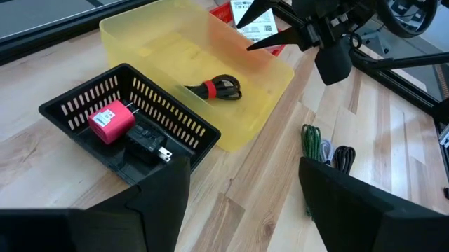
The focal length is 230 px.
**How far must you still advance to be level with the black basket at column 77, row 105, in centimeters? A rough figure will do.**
15 cm

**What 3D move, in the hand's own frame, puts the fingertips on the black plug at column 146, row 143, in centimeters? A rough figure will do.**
left: 10 cm, then down: 5 cm, then forward: 14 cm

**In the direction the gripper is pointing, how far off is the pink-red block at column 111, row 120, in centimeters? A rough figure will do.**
15 cm

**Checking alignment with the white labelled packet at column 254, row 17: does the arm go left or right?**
right

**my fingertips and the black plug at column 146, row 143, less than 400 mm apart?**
yes

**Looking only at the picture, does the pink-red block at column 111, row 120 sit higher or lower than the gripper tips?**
higher

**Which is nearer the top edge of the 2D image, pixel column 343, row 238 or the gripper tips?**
the gripper tips

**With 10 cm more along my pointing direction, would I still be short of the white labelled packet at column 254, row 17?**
yes

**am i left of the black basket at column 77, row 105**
no

